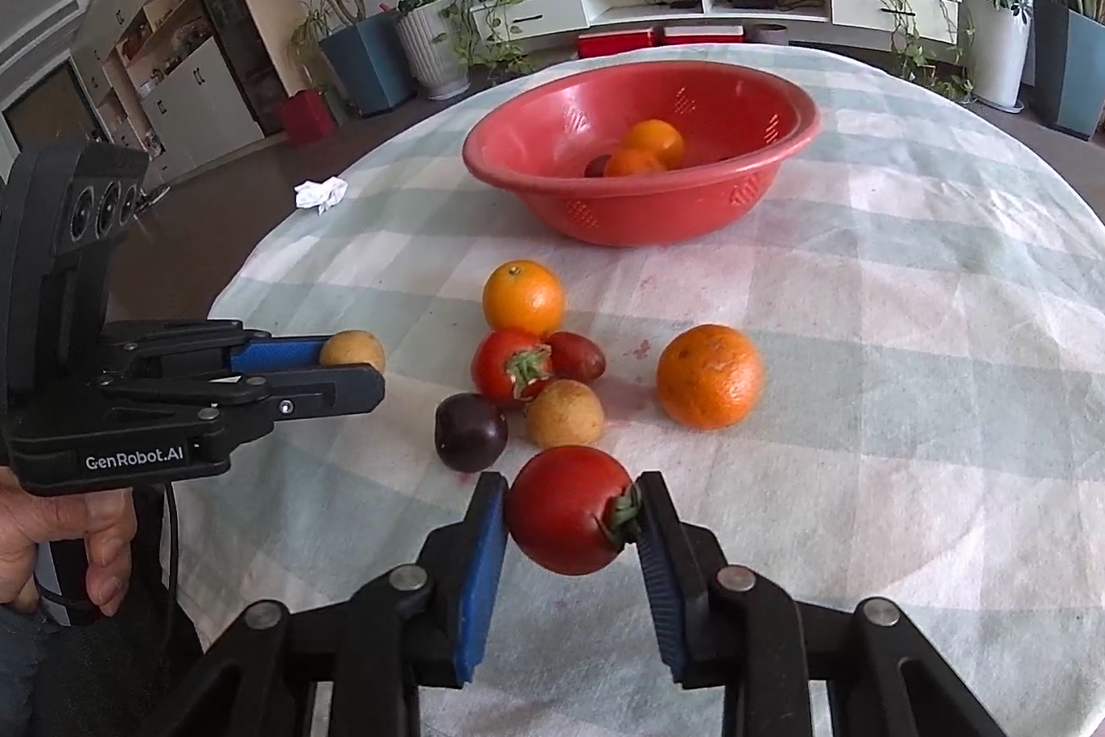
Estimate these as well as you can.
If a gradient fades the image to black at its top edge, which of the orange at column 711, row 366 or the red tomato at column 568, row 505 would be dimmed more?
The orange

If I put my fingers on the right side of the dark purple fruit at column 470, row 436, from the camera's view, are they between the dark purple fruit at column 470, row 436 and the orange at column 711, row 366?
Yes

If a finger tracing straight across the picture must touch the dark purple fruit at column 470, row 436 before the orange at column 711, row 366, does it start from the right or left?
Left

